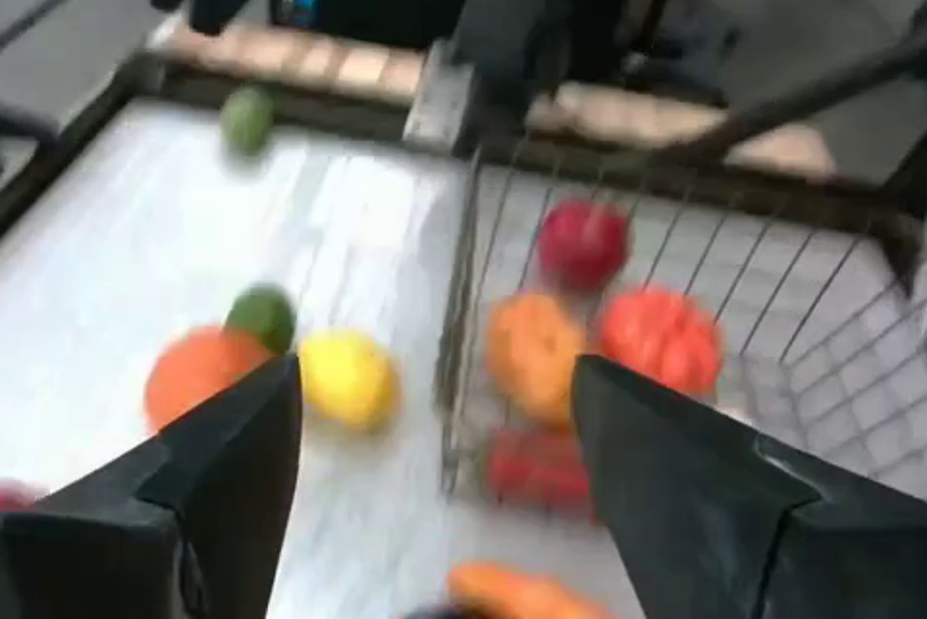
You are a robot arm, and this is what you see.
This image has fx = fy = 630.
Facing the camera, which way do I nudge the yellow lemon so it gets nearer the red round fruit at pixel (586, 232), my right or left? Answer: Left.
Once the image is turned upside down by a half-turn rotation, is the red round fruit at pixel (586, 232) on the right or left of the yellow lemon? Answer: Left.
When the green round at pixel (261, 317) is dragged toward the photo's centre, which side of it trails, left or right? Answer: Left.
